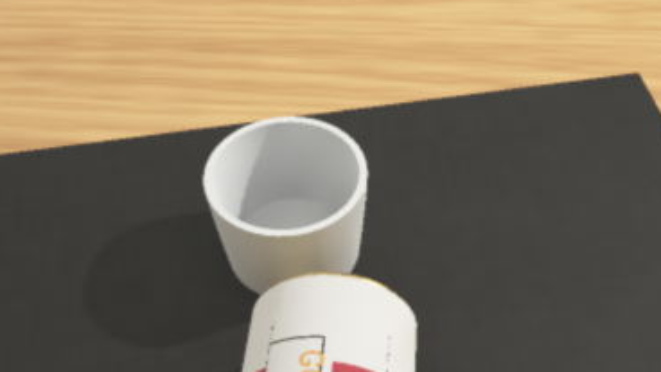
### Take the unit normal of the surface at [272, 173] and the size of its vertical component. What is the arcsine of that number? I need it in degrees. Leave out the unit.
5

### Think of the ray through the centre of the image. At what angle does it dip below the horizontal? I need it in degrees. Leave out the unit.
47

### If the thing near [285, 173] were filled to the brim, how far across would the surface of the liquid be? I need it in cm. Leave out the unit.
7.2

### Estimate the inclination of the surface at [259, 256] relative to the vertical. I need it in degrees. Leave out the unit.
5

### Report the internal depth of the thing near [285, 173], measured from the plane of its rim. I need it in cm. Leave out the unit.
5.4

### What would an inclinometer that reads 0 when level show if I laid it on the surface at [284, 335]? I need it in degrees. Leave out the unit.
27

